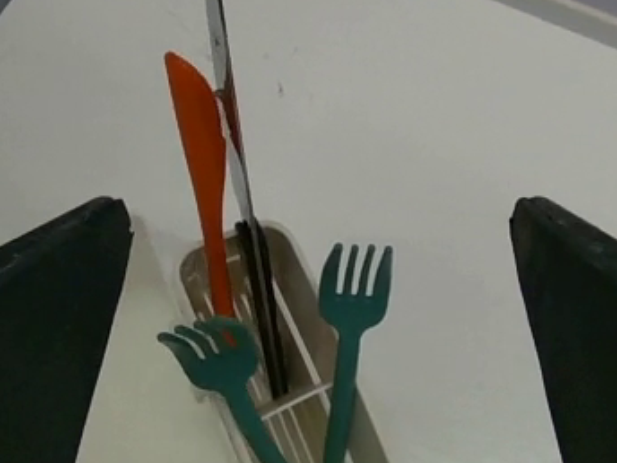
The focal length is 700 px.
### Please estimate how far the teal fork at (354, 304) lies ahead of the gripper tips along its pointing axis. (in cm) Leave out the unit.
1.9

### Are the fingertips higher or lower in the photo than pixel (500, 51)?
lower

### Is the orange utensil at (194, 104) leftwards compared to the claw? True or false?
true

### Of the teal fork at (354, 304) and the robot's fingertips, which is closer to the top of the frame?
the robot's fingertips

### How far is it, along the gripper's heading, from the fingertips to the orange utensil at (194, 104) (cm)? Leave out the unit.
5.5

